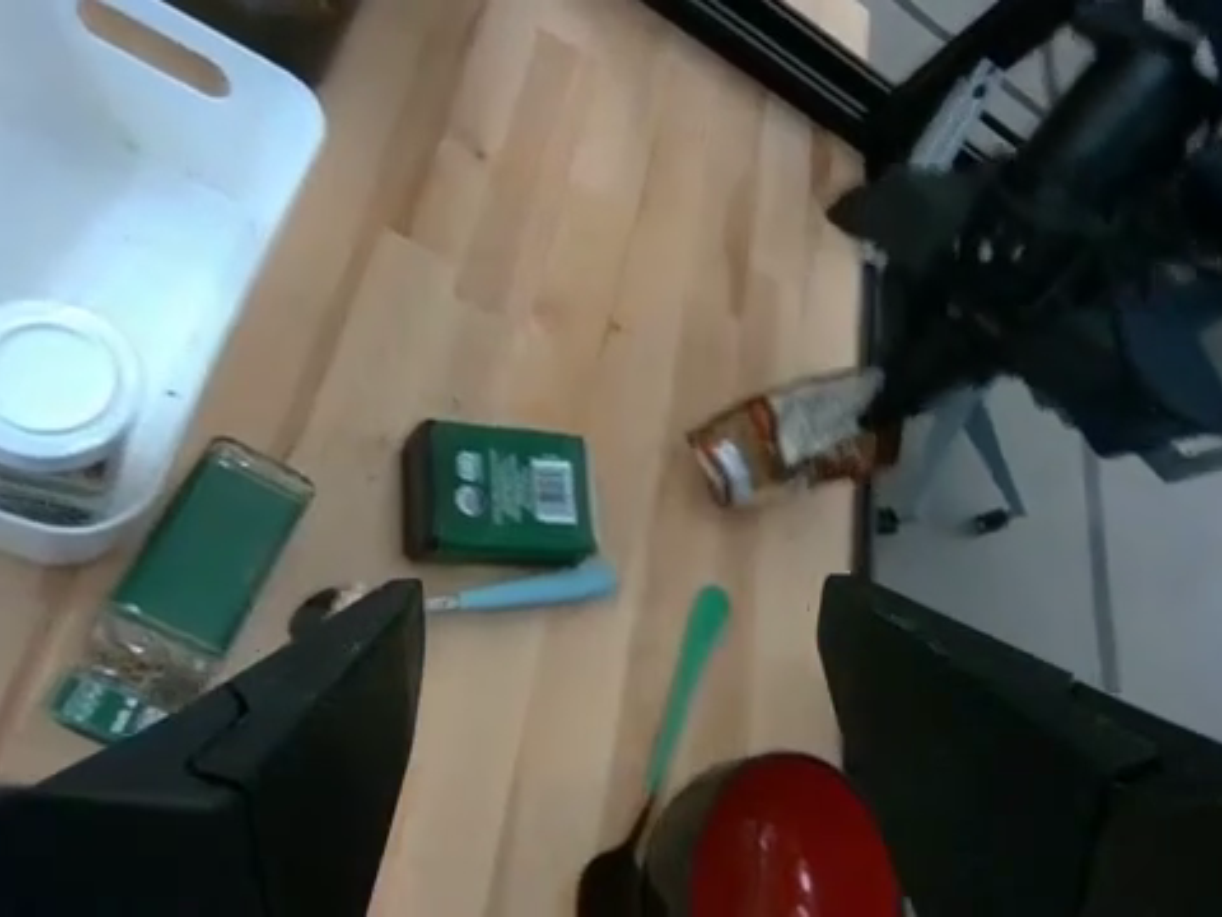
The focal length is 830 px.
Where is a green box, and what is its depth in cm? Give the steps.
Location: (497, 480)
Edges: (403, 492), (591, 492)
Size in pixels = 591 − 403 = 188 px
Physical size ≈ 8.5 cm
Distance = focal length × physical size ÷ size in pixels = 830 × 8.5 ÷ 188 = 37.5 cm
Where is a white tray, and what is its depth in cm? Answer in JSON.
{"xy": [16, 169], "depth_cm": 33.0}
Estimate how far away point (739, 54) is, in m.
0.598
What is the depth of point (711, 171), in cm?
54.8
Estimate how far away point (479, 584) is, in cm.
36.9
